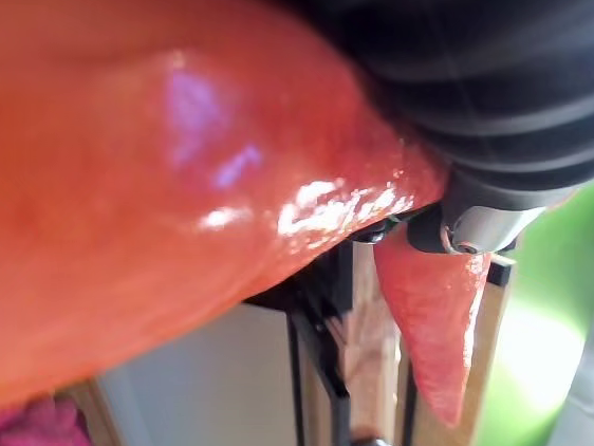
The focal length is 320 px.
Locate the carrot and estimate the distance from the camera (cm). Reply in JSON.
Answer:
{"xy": [129, 182], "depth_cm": 4.6}

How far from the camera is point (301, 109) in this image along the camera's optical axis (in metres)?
0.068

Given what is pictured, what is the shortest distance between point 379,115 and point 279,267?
0.137 ft

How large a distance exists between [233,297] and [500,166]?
0.063 m

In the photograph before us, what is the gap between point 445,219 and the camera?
0.341 feet

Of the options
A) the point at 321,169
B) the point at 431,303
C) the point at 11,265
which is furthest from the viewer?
the point at 431,303

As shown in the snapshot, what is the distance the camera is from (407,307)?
0.146 m

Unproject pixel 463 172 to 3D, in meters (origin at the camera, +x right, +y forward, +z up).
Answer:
(0.042, 0.079, 0.013)

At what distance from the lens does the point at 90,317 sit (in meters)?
0.051

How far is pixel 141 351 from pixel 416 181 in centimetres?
7.5

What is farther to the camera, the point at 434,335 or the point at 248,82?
the point at 434,335

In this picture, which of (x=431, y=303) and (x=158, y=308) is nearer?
(x=158, y=308)

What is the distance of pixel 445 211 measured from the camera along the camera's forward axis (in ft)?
0.330

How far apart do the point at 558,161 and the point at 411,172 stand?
0.031m

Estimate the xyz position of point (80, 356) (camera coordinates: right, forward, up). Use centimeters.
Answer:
(-3.6, 5.5, -2.2)

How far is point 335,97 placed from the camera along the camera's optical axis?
6.7 cm

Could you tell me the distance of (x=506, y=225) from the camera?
9.2 centimetres

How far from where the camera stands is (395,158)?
0.259 ft
